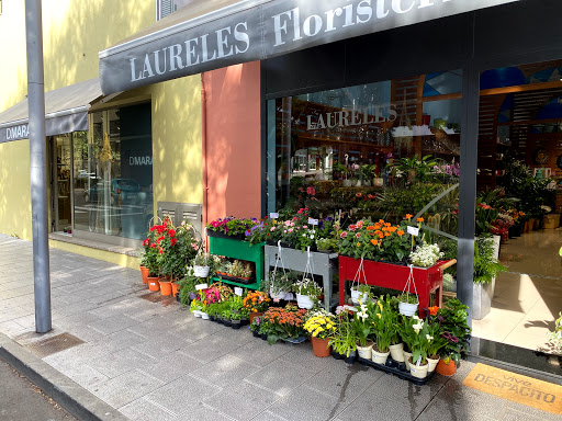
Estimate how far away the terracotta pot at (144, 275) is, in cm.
624.2
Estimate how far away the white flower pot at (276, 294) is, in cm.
444.3
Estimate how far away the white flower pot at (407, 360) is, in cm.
344.6
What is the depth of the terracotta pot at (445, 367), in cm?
351.0
